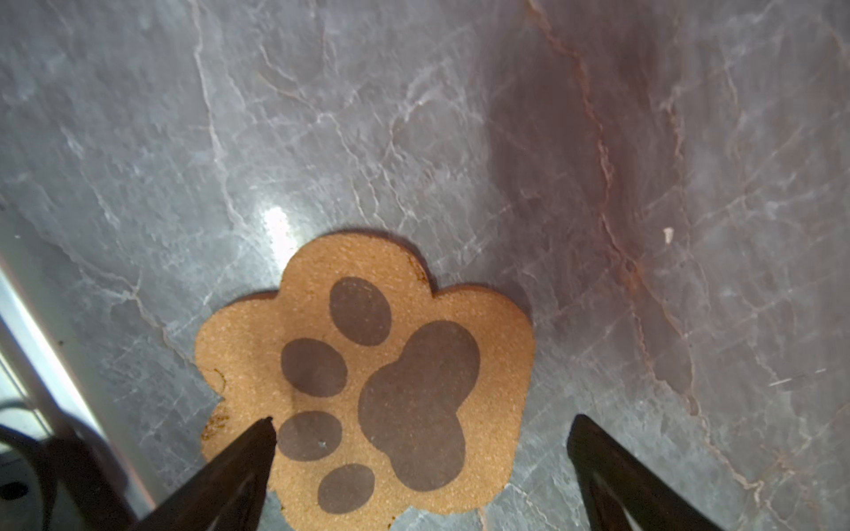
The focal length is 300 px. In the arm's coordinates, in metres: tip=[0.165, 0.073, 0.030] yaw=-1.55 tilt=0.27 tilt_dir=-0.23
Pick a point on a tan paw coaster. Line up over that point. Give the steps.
Tan paw coaster: pixel (368, 368)
Where the gripper would land: (416, 395)
Gap right in the image ≈ -0.017 m
Gap up in the image ≈ 0.011 m
Image right, in the arm's axes = (cos(yaw), sin(yaw)) = (cos(-1.55), sin(-1.55)) = (0.021, -1.000)
Image up, in the arm's axes = (-sin(yaw), cos(yaw)) = (1.000, 0.021)
Move = gap right × image right + gap up × image up = -0.017 × (0.021, -1.000) + 0.011 × (1.000, 0.021) = (0.011, 0.017) m
Goal = tip + move = (0.165, 0.073) + (0.011, 0.017) = (0.176, 0.090) m
Length of the move = √(0.011² + 0.017²) = 0.02025 m
Lined up to begin with (within 0.02 m)? 0.02025 ≥ 0.02, so no
